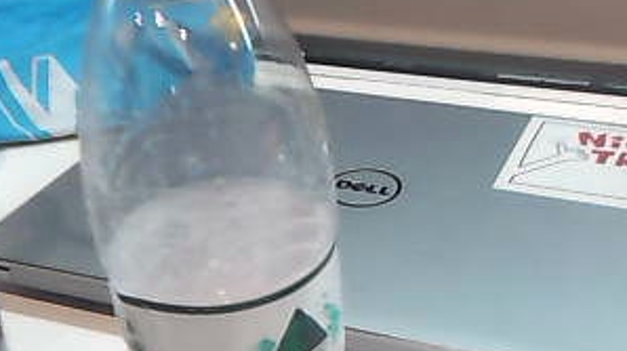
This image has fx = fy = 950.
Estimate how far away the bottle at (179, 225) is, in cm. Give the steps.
True span ≈ 5.9 cm
Endpoints: (95, 240), (333, 198)
Span in pixels = √((333 - 95)² + (240 - 198)²) = 242 px
Distance = focal length × true span / span in pixels = 950 × 5.9 / 242 = 23.2 cm
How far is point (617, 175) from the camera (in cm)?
48.9
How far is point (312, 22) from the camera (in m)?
0.753
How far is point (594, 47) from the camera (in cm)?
68.8
